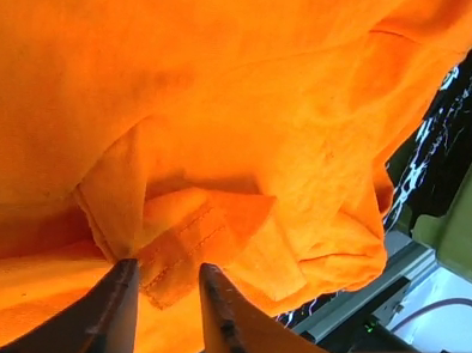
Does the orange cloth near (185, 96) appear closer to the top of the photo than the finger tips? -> Yes.
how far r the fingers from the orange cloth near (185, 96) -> 5.6cm.
